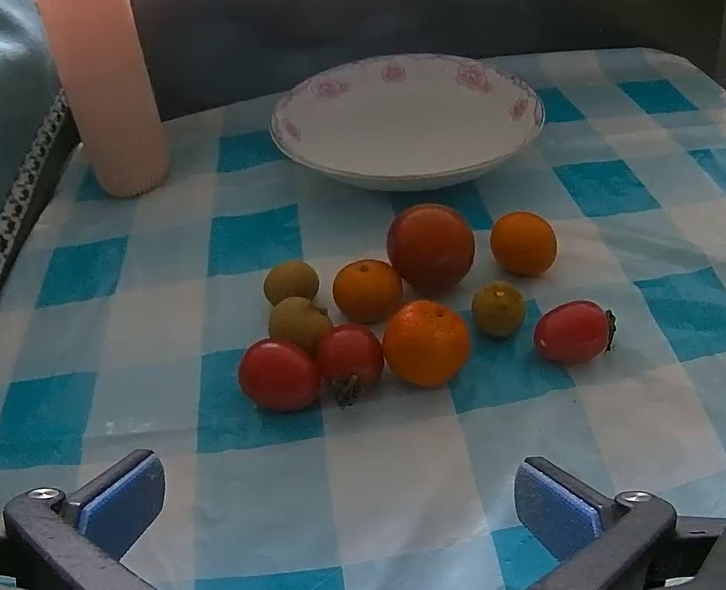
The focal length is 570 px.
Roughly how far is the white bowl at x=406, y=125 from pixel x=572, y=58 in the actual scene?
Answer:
18.7 centimeters
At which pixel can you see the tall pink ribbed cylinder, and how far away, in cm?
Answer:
x=100, y=65, 29.8 centimeters
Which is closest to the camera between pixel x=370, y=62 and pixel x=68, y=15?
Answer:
pixel x=68, y=15
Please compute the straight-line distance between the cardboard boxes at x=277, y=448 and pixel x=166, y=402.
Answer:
not in the image
